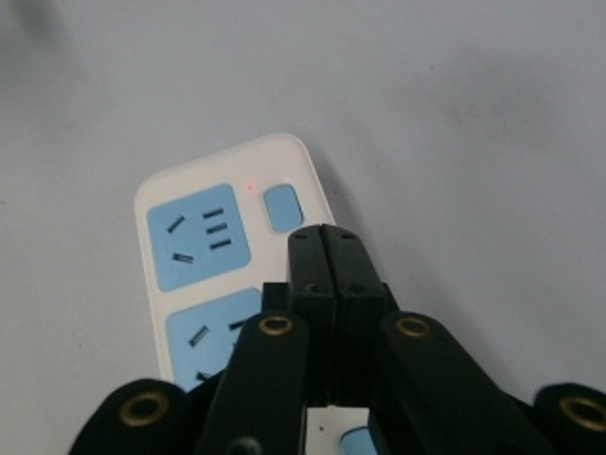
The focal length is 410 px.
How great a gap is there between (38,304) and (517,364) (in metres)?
0.194

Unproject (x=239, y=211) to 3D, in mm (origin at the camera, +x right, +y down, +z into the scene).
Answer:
(-23, -6, 148)

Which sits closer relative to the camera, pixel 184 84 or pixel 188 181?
pixel 188 181

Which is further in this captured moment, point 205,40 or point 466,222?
point 205,40

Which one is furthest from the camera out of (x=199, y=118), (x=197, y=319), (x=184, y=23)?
(x=184, y=23)

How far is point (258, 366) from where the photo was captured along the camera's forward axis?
60 millimetres

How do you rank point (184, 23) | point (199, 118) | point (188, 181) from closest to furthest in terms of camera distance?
1. point (188, 181)
2. point (199, 118)
3. point (184, 23)

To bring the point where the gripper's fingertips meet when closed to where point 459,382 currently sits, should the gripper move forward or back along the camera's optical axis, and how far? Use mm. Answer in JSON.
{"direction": "back", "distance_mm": 54}

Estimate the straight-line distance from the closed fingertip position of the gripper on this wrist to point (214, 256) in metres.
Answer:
0.044

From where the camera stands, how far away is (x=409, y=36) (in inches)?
8.08

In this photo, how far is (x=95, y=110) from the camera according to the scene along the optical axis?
214mm

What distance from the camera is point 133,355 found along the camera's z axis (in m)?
0.162

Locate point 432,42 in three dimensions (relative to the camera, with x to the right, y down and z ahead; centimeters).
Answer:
(6.2, -8.9, 20.2)

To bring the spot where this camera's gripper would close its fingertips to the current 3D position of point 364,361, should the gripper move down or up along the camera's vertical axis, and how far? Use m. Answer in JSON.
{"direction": "down", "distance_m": 0.018}

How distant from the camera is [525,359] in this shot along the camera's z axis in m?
0.146

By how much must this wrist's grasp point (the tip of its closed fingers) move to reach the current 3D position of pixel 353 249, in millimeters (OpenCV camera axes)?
(9, -2, -23)

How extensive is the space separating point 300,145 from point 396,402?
0.109 meters

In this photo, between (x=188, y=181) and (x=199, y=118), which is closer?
(x=188, y=181)

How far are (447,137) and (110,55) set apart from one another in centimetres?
18.8

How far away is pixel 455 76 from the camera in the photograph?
0.634 ft

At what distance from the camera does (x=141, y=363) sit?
16.1 cm

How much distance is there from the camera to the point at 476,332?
0.151 m

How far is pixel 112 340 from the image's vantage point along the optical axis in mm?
166

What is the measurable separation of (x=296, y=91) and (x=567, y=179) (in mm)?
122

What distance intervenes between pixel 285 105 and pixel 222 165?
0.060 meters

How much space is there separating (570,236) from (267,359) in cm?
14.6

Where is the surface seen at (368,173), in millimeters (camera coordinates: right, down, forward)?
(28, -23, 180)
